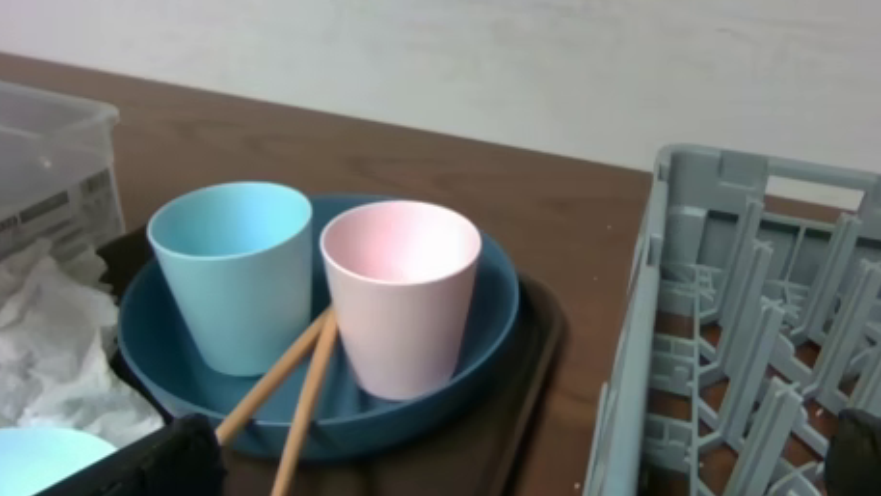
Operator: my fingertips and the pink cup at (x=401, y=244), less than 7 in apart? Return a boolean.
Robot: False
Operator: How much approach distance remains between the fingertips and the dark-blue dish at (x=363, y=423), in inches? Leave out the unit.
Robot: 5.4
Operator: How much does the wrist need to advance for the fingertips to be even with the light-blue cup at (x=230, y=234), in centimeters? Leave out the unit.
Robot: 23.0
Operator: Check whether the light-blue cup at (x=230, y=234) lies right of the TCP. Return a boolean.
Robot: False
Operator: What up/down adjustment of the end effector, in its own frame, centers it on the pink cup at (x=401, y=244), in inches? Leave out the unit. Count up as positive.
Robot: -2.7
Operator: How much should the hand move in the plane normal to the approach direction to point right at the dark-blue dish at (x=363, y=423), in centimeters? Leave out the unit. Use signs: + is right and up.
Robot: [-6.3, -11.1]
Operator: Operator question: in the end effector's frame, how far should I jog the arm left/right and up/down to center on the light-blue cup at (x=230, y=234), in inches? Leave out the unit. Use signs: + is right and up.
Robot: [-5.9, -2.5]
